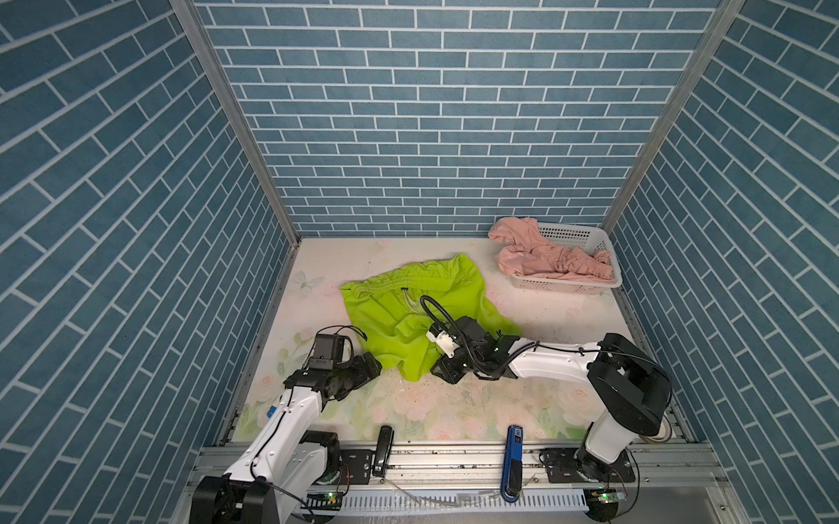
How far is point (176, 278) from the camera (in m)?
0.70
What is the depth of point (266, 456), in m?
0.45
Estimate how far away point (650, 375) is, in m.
0.49
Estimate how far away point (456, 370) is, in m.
0.78
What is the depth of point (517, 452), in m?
0.75
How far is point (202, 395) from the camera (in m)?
0.78
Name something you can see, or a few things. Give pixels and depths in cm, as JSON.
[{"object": "aluminium front rail", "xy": [450, 466], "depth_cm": 76.8}, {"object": "pink shorts", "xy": [521, 249], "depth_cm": 110.2}, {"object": "blue black handheld device", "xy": [512, 473], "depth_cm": 72.2}, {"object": "white plastic laundry basket", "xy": [594, 239], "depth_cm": 114.9}]
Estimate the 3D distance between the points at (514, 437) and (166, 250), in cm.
87.9
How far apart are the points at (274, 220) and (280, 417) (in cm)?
82.7
